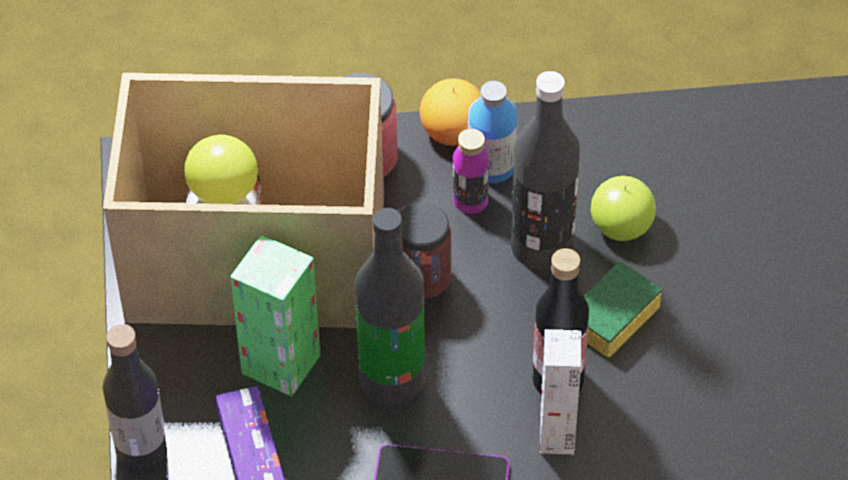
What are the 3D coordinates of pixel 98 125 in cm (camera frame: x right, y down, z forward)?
(-53.0, -18.6, 401.7)

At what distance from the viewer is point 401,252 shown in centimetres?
267.9

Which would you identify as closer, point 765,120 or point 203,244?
point 203,244

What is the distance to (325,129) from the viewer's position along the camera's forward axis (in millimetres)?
2933

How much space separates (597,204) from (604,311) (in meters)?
0.15

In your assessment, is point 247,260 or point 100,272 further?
point 100,272

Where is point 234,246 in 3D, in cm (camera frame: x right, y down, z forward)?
(-21.5, 0.7, 280.4)

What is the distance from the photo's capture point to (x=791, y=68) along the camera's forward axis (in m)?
4.08

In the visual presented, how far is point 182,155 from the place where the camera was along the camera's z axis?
298.0cm

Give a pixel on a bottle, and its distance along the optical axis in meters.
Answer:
(470, 173), 2.965 meters

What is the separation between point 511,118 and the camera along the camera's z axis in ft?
9.79

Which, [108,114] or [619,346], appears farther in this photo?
[108,114]

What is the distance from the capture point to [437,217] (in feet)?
9.46

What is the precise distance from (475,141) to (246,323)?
1.214 feet

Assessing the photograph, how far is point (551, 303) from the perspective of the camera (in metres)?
2.73

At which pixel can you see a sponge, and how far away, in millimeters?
(619, 307), 2894 millimeters

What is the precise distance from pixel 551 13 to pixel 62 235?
91.2 cm

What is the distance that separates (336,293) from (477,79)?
1.26 metres

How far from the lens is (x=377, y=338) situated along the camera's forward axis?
9.042 feet
